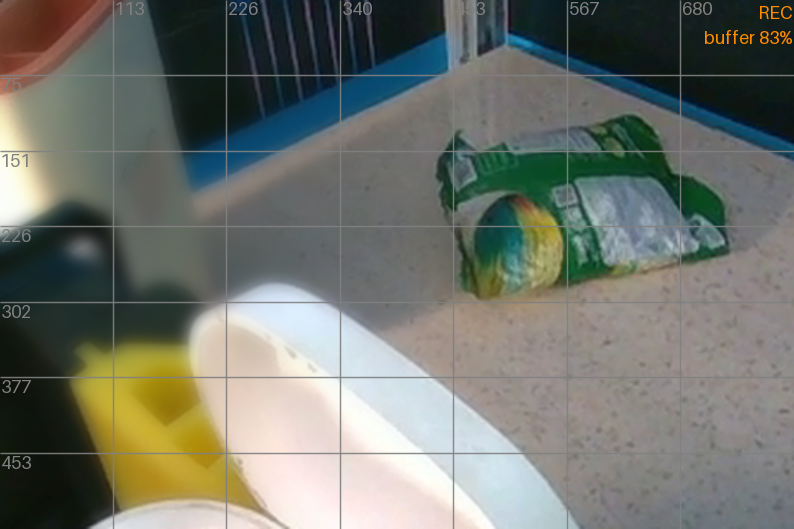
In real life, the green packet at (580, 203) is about 158 millimeters long.
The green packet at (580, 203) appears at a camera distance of 528 millimeters.
